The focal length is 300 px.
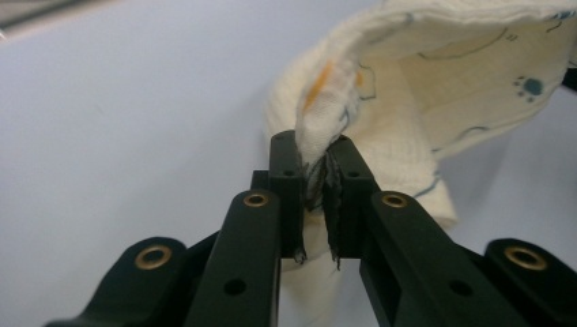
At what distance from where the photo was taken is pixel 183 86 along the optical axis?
243 millimetres

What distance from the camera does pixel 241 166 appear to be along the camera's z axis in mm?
209

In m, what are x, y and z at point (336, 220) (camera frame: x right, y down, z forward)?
(0.014, 0.016, 0.085)

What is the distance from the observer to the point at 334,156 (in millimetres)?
93

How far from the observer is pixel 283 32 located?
0.298 m

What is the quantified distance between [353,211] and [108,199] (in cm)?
16.8

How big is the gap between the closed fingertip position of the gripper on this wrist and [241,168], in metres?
0.107

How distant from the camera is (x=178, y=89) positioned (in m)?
0.242

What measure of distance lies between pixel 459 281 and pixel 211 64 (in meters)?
0.256

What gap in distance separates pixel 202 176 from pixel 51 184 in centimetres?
9.4

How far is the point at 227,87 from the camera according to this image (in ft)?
0.816

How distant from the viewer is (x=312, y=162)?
0.098 m

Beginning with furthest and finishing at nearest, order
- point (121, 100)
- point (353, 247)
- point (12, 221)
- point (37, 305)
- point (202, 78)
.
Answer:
point (202, 78)
point (121, 100)
point (12, 221)
point (37, 305)
point (353, 247)

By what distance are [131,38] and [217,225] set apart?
198 mm

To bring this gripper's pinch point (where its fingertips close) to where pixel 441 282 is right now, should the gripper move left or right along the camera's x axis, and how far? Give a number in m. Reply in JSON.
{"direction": "right", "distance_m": 0.017}

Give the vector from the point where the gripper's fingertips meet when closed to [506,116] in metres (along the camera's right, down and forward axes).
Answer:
(0.115, -0.029, 0.055)

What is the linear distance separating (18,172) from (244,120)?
0.494ft

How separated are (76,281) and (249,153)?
12.6 centimetres

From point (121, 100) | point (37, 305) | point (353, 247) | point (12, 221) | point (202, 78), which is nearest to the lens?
point (353, 247)

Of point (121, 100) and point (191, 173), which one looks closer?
point (191, 173)

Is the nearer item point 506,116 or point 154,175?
point 506,116

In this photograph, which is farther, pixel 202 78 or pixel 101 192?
pixel 202 78

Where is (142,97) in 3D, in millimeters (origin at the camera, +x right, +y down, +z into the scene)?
(-116, -52, 233)

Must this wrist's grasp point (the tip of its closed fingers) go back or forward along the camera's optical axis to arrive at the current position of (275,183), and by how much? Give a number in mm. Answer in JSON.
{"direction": "back", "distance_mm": 29}

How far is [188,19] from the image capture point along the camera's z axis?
290mm

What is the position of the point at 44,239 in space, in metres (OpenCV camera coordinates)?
(-0.141, 0.043, 0.169)

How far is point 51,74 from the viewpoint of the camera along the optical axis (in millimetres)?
234
